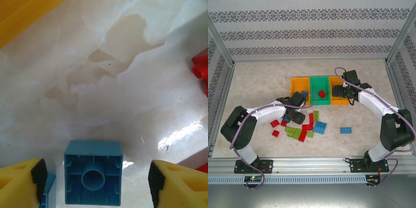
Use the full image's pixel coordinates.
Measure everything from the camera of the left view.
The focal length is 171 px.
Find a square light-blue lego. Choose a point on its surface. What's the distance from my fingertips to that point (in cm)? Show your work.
Where the fingertips would meet: at (97, 167), depth ≈ 9.4 cm
Square light-blue lego: at (93, 151), depth ≈ 9.7 cm
Ahead = object depth - fingertip depth = 9.7 - 9.4 = 0.3 cm
Right of the fingertips ≈ -0.2 cm
Down from the fingertips ≈ -0.8 cm
Total distance = sqrt(ahead^2 + right^2 + down^2) = sqrt(0.3^2 + (-0.2)^2 + (-0.8)^2) = 0.9 cm
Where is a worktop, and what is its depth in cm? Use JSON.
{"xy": [111, 86], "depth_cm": 10.8}
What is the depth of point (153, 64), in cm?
10.5
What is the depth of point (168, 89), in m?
0.107
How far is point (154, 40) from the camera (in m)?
0.102
